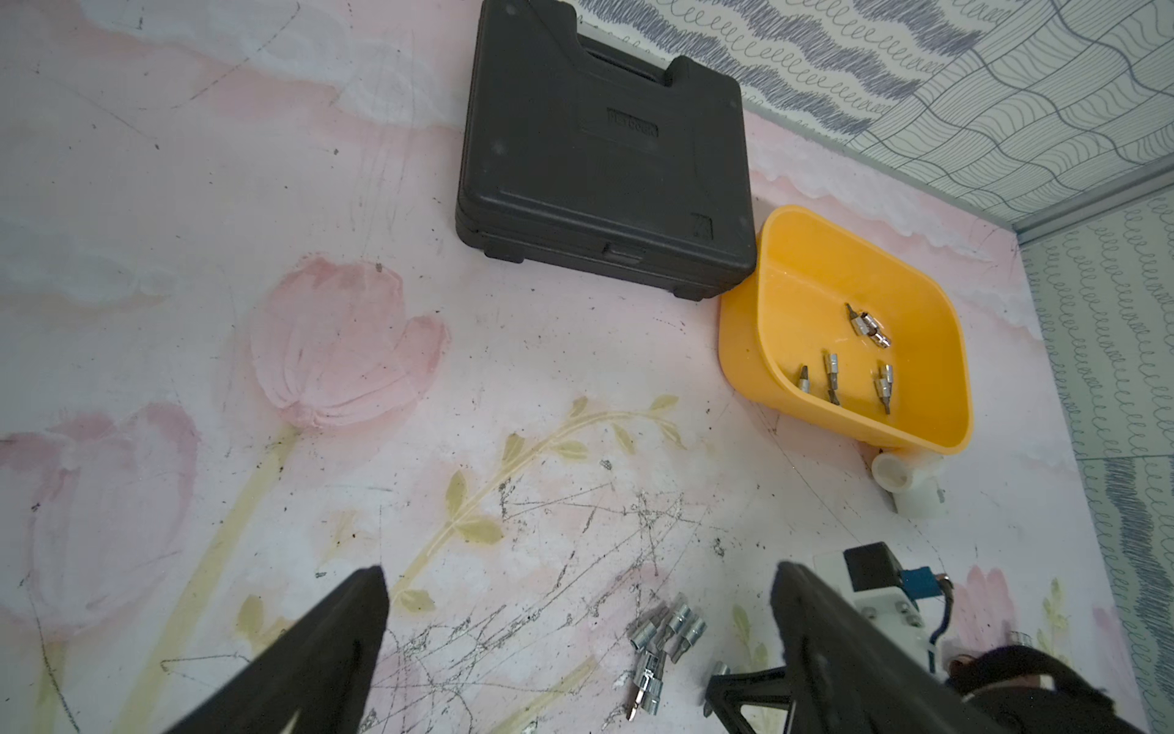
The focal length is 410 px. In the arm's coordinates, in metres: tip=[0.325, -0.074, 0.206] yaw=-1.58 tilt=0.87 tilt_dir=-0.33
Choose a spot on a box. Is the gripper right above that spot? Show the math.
Box: at (832, 374)
Spot straight below the gripper: (478, 543)
Gap right in the image ≈ 0.327 m
Gap up in the image ≈ 0.134 m
Image right, in the arm's axes = (cos(yaw), sin(yaw)) = (cos(-1.58), sin(-1.58)) = (-0.009, -1.000)
Image up, in the arm's axes = (-sin(yaw), cos(yaw)) = (1.000, -0.009)
Move = gap right * image right + gap up * image up = 0.327 * (-0.009, -1.000) + 0.134 * (1.000, -0.009) = (0.131, -0.328) m
New position = tip + move = (0.325, -0.074) + (0.131, -0.328) = (0.456, -0.402) m
Distance to move = sqrt(0.131^2 + (-0.328)^2) = 0.353 m
Lined up (within 0.02 m)? 0.353 >= 0.02, so no
